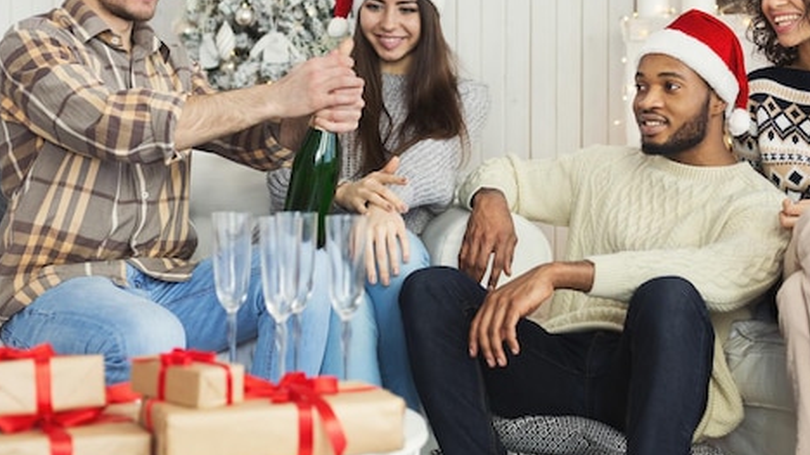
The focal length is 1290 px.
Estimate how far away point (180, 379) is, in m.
1.371
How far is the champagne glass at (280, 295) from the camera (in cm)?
154.4
